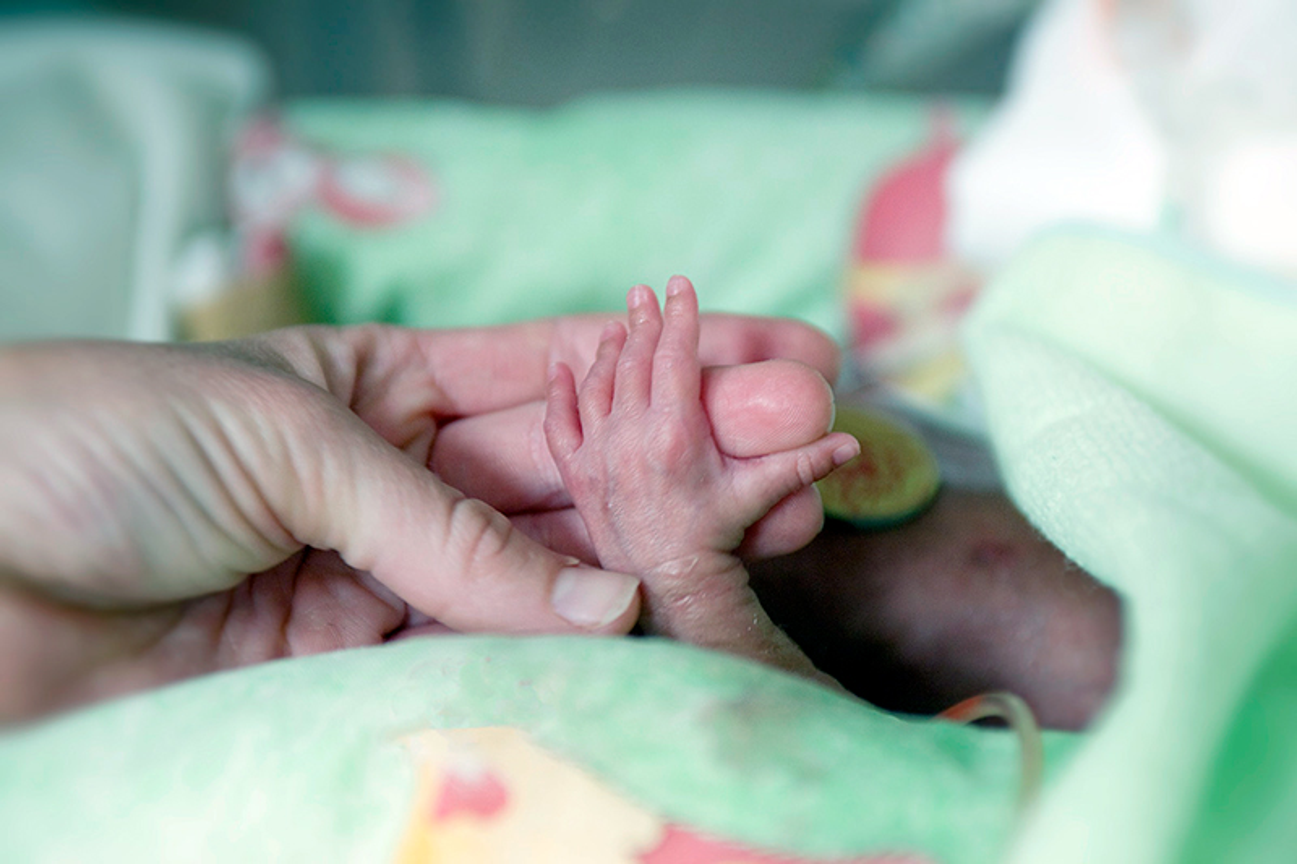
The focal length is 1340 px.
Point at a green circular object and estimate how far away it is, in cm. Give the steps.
Position in the image: (881, 474)
Endpoints: (869, 527), (890, 420)
Span in the image = √((890 - 869)² + (527 - 420)²) = 109 px
Physical span ≈ 2.1 cm
Depth = focal length × physical span / span in the image = 1340 × 2.1 / 109 = 25.8 cm
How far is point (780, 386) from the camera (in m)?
0.220
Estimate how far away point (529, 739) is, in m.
0.189
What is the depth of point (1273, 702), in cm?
18.9
